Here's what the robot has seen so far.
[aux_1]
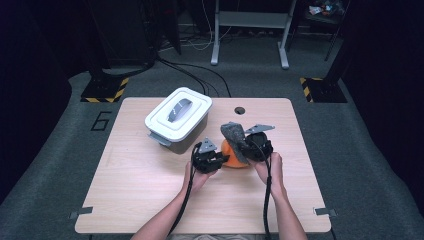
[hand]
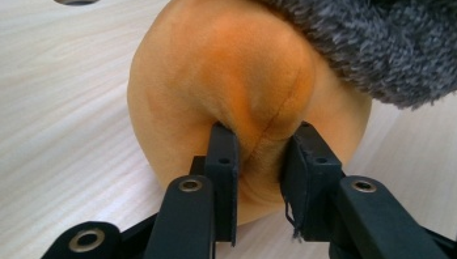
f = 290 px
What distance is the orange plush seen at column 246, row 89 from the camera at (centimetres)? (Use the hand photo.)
8.4cm
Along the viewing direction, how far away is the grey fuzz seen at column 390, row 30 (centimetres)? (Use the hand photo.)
9.3cm
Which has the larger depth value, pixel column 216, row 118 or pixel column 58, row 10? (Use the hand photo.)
pixel column 58, row 10
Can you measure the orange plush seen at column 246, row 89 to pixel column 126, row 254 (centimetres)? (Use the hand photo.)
5.2cm
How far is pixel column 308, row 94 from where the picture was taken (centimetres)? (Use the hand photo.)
8.2cm
